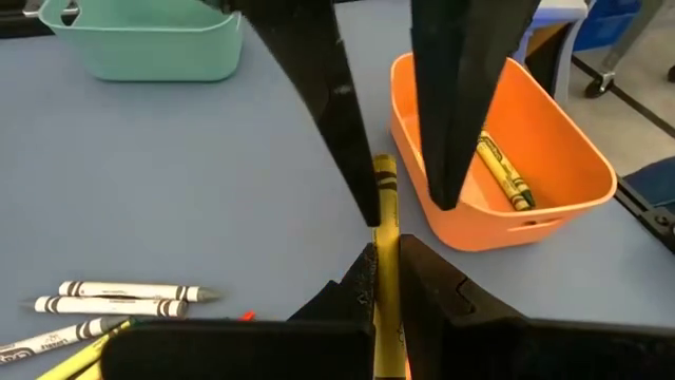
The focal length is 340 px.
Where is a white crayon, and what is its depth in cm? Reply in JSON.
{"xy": [90, 305], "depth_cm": 18.8}
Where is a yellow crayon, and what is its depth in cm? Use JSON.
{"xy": [390, 342], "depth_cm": 8.7}
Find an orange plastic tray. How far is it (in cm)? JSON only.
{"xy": [565, 170], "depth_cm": 22.4}
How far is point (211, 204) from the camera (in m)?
0.240
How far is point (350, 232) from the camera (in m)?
0.232
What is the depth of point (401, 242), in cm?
9.9
